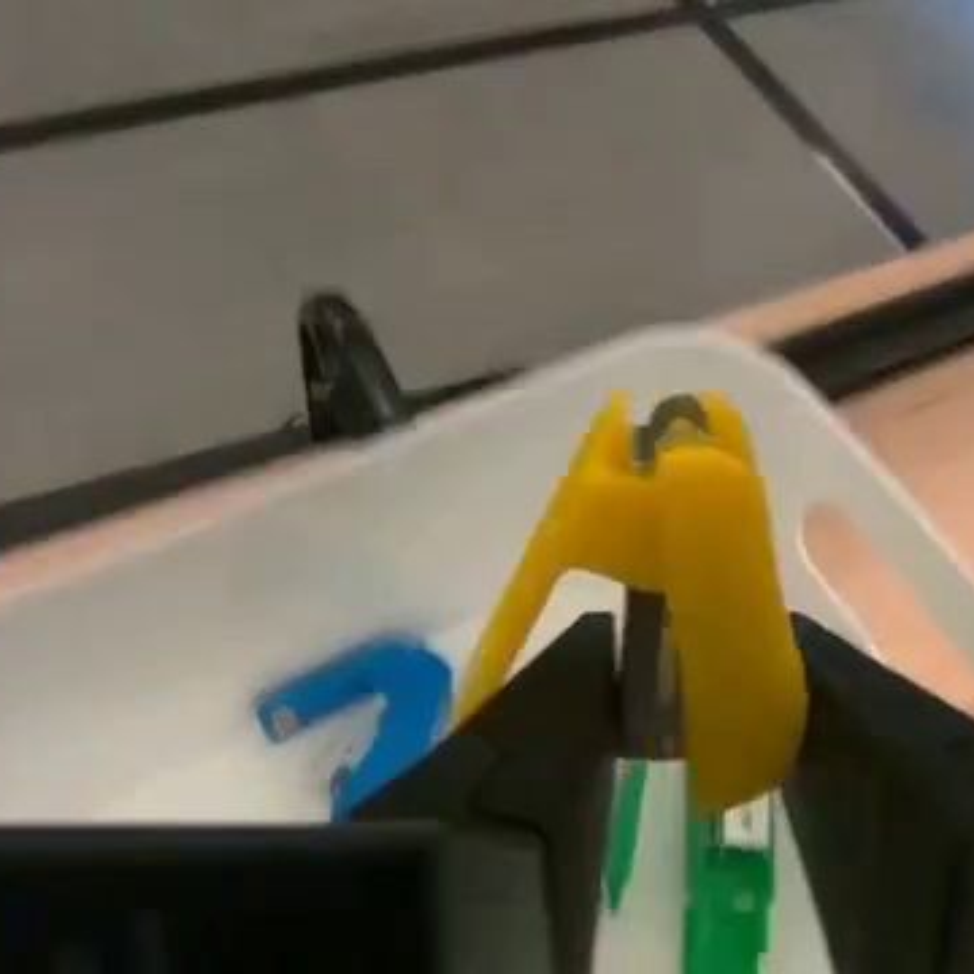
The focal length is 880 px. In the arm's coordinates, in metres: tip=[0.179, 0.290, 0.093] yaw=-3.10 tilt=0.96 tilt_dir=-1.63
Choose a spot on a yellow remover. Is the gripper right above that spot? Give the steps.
Yellow remover: pixel (661, 610)
Where the gripper would land: (698, 648)
Offset right in the picture ≈ -0.009 m
Offset up in the picture ≈ -0.007 m (measured parallel to the ground, though from here the point appears above the landing spot)
Picture right, in the arm's axes = (cos(yaw), sin(yaw)) = (cos(-3.10), sin(-3.10)) = (-0.999, -0.042)
Picture up, in the arm's axes = (-sin(yaw), cos(yaw)) = (0.042, -0.999)
Move = offset right × picture right + offset up × picture up = -0.009 × (-0.999, -0.042) + (-0.007) × (0.042, -0.999) = (0.009, 0.007) m
New position = tip + move = (0.179, 0.290) + (0.009, 0.007) = (0.188, 0.297) m
Length of the move = √(0.009² + 0.007²) = 0.011 m
Lined up (within 0.02 m)? 0.011 < 0.02, so yes
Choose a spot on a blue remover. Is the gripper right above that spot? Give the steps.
Blue remover: pixel (390, 688)
Where the gripper would land: (698, 648)
Offset right in the picture ≈ -0.048 m
Offset up in the picture ≈ 0.027 m (measured parallel to the ground, though from here the point appears below the landing spot)
Picture right, in the arm's axes = (cos(yaw), sin(yaw)) = (cos(-3.10), sin(-3.10)) = (-0.999, -0.042)
Picture up, in the arm's axes = (-sin(yaw), cos(yaw)) = (0.042, -0.999)
Move = offset right × picture right + offset up × picture up = -0.048 × (-0.999, -0.042) + 0.027 × (0.042, -0.999) = (0.049, -0.025) m
New position = tip + move = (0.179, 0.290) + (0.049, -0.025) = (0.228, 0.265) m
Length of the move = √(0.049² + (-0.025)²) = 0.055 m
Lined up (within 0.02 m)? 0.055 ≥ 0.02, so no
